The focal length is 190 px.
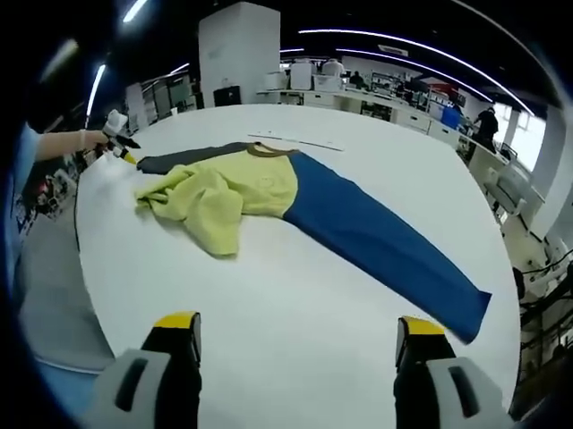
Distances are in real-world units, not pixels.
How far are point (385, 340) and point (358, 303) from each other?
48 mm

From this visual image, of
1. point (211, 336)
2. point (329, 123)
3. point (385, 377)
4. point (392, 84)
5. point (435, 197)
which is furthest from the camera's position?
point (392, 84)

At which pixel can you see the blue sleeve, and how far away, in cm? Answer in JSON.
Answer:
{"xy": [376, 241], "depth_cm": 21.8}

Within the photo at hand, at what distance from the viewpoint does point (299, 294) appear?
176 mm

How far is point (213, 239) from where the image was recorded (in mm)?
205

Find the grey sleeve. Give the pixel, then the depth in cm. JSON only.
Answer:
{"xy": [183, 156], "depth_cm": 43.0}

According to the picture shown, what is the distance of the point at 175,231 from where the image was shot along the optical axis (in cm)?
23.4

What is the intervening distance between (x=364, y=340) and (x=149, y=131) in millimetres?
1531

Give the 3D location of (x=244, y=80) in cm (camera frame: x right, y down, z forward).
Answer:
(-74.7, -219.8, 208.2)

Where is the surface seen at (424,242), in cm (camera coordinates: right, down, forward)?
(17.8, 1.8, 21.7)

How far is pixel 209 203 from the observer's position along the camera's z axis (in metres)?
0.214

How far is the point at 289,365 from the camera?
0.128 meters

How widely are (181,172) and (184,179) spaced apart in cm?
1.9

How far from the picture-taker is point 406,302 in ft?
0.535

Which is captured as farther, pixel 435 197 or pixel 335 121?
pixel 335 121

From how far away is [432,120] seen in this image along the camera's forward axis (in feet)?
4.652

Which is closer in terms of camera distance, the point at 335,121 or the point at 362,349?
the point at 362,349

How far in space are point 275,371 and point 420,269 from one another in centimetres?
19.0

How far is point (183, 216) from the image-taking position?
22.5cm

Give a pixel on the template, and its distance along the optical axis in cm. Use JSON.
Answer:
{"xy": [295, 141], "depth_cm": 46.2}
